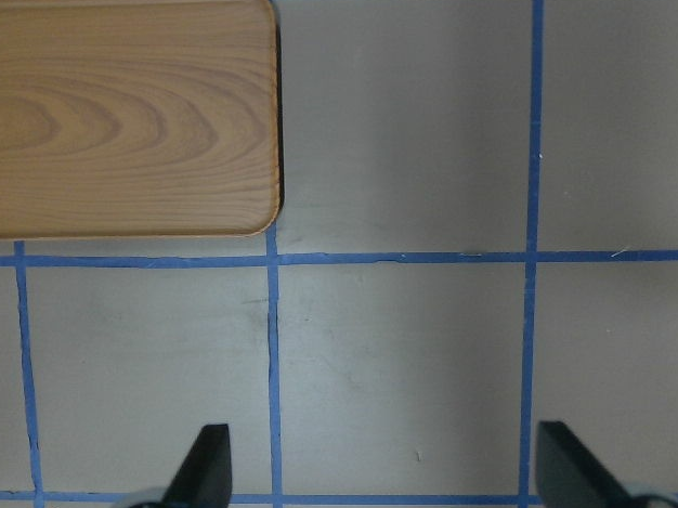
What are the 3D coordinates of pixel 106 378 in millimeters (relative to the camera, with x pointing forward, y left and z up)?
(491, 227, -122)

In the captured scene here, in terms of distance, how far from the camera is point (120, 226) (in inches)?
18.67

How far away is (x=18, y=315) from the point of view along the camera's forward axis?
1.601ft

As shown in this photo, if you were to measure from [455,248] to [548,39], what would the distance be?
0.669ft

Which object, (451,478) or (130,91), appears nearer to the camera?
(130,91)

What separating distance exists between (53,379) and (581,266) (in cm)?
51.8

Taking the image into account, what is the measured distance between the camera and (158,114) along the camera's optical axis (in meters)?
0.461

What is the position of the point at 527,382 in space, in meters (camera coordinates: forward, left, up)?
(0.478, -0.181, -0.123)

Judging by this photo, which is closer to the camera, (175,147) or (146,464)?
(175,147)

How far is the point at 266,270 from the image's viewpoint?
1.558 ft

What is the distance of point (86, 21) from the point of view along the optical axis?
45.5 cm

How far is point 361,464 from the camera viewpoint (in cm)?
49.2

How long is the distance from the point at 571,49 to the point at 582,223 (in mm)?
157

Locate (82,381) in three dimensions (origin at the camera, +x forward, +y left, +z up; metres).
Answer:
(0.492, 0.251, -0.125)

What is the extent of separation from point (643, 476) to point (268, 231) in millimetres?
435

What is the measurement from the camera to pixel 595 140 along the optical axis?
1.484ft

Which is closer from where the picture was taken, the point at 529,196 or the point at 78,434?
the point at 529,196

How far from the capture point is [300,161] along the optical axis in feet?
1.520

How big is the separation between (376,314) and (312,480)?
0.178 metres

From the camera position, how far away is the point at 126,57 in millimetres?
457

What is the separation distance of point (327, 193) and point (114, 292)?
0.226m
